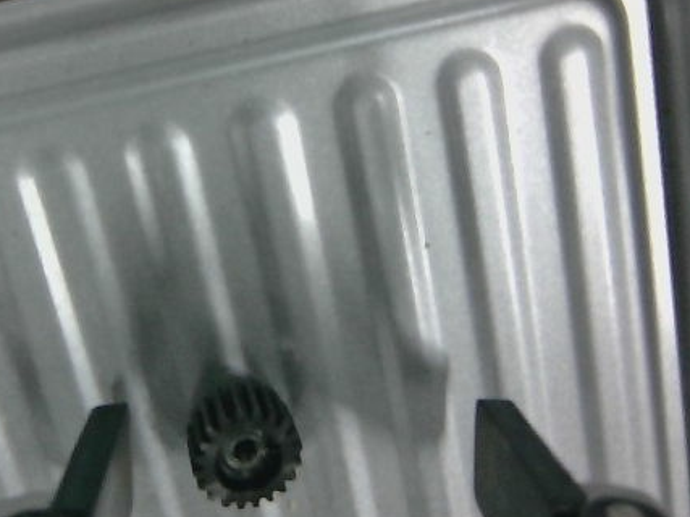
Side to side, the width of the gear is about twenty-one millimetres.
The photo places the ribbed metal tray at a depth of one hundred forty-six millimetres.
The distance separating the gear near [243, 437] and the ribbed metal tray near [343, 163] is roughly fifty-seven millimetres.
